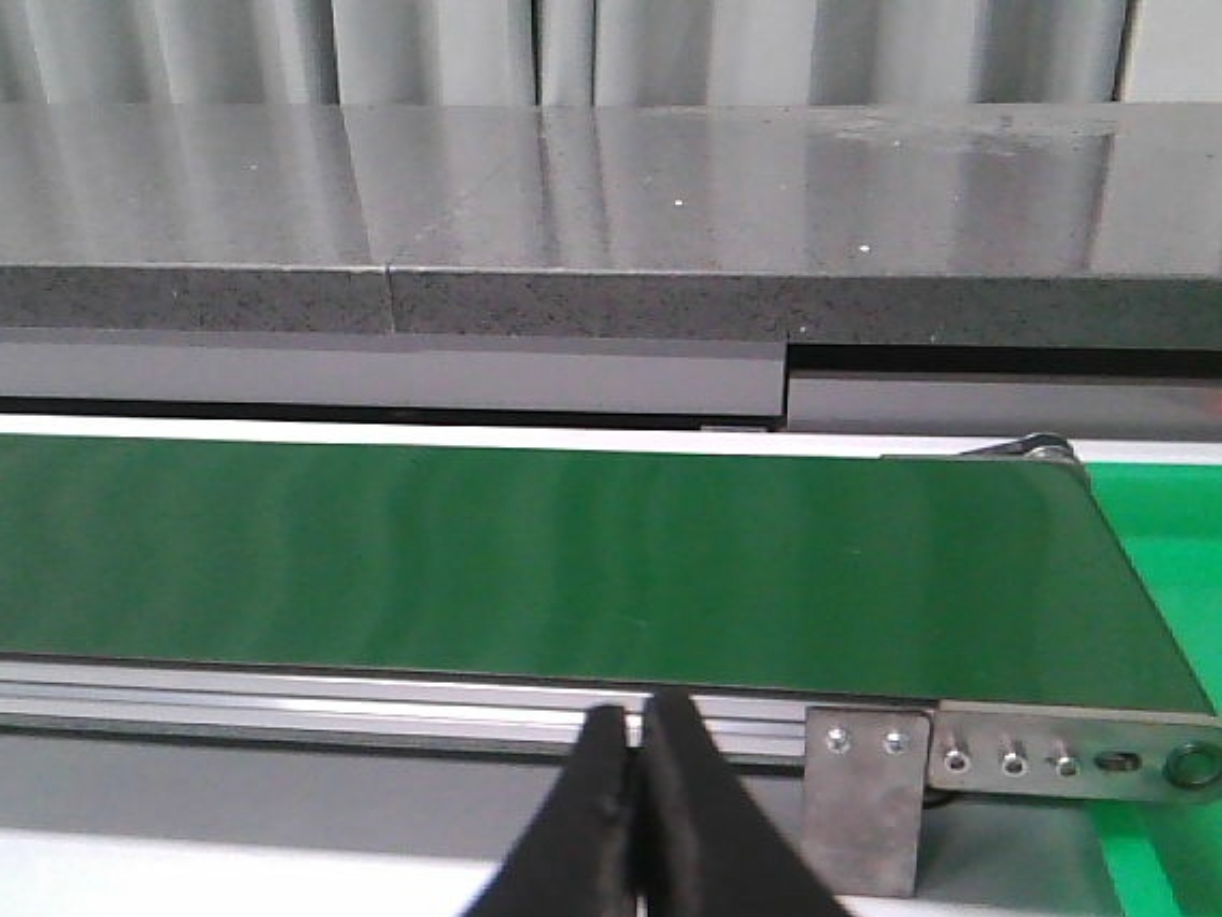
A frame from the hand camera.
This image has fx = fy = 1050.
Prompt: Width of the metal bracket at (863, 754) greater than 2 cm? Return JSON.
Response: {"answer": true}

